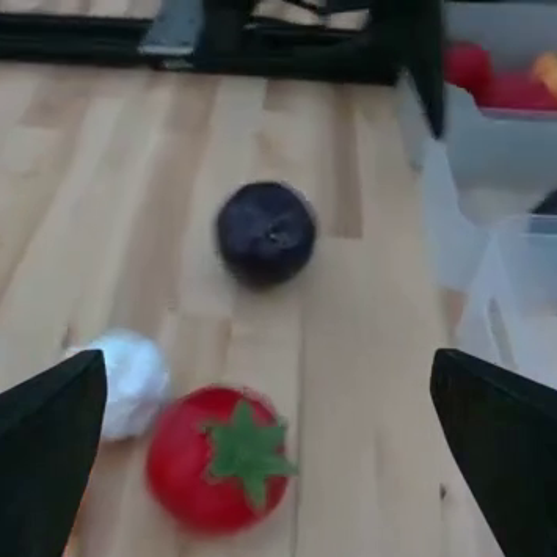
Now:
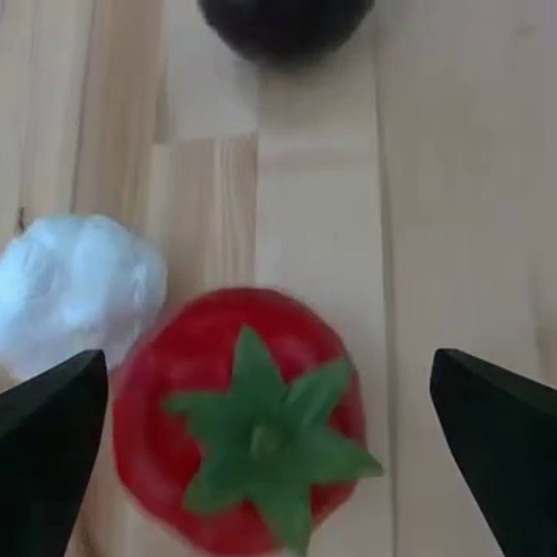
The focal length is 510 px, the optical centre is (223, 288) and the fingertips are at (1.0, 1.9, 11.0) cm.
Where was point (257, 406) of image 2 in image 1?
[242, 436]
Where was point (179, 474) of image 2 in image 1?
[201, 461]
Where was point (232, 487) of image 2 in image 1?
[229, 469]
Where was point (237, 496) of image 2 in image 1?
[232, 473]
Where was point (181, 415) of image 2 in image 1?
[205, 432]
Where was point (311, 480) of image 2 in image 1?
[268, 473]
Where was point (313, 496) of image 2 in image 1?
[268, 484]
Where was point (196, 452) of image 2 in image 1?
[210, 451]
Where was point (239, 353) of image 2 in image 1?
[236, 408]
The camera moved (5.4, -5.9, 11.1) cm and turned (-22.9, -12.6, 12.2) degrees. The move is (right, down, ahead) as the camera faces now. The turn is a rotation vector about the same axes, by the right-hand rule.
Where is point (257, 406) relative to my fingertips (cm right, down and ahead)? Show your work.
Same point in image 1: (242, 436)
Lens distortion: small
Without the rotation = (242, 436) rotated by (22.9, 12.6, -12.2) degrees = (365, 211)
Disparity in y = 211 - 406 = -195 px
Pixels from centre = 211 - 288 = -77 px
Depth = (focal length × move down - pixels from centre × move ahead) / disparity = (510 × (-5.9) - (-77) × 11.1) / (-195) = (-3009 - (-854.7)) / (-195) = -2154.3 / (-195) = 11.0 cm
Right of the camera = (x - centre x) × depth / focal length = (257 - 223) × 11.0 / 510 = 0.7 cm
Down from the camera = (y - centre y) × depth / focal length = (406 - 288) × 11.0 / 510 = 2.5 cm
From the fingertips = (right, down, depth) - fingertips = (0.7, 2.5, 11.0) - (1.0, 1.9, 11.0) = (-0.3, 0.6, 0.0) cm
Would closing now pinch that exact spot? yes
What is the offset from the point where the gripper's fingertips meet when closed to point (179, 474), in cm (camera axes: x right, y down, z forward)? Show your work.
Same point in image 1: (201, 461)
Lens distortion: small
Without the rotation = (201, 461) rotated by (22.9, 12.6, -12.2) degrees = (328, 242)
Disparity in y = 242 - 474 = -232 px
Pixels from centre = 242 - 288 = -46 px
Depth = (focal length × move down - pixels from centre × move ahead) / disparity = (510 × (-5.9) - (-46) × 11.1) / (-232) = (-3009 - (-510.6)) / (-232) = -2498.4 / (-232) = 10.8 cm
Right of the camera = (x - centre x) × depth / focal length = (179 - 223) × 10.8 / 510 = -0.9 cm
Down from the camera = (y - centre y) × depth / focal length = (474 - 288) × 10.8 / 510 = 3.9 cm
From the fingertips = (right, down, depth) - fingertips = (-0.9, 3.9, 10.8) - (1.0, 1.9, 11.0) = (-1.9, 2.0, -0.2) cm
Would closing now pinch that exact spot? no
